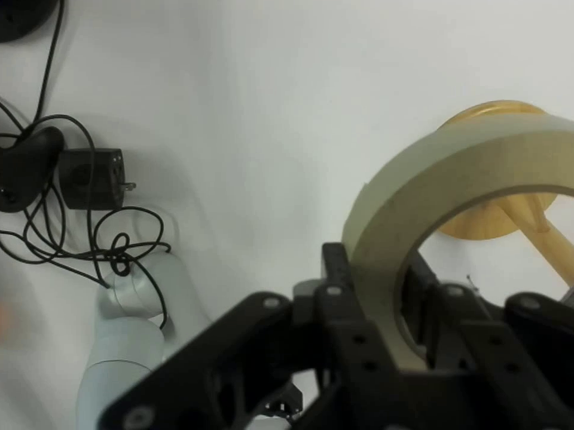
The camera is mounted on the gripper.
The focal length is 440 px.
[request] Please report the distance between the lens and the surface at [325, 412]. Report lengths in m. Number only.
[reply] 0.085
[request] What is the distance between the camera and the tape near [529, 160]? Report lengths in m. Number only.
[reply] 0.126
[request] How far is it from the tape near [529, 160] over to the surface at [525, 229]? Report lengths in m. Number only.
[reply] 0.292
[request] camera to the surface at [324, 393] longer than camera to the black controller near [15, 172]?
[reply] No
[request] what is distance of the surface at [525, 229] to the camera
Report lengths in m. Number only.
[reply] 0.382
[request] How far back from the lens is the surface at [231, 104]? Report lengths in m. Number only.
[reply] 0.445
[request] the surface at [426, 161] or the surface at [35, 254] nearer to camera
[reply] surface at [426, 161]
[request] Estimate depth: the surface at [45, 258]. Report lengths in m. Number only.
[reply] 0.524
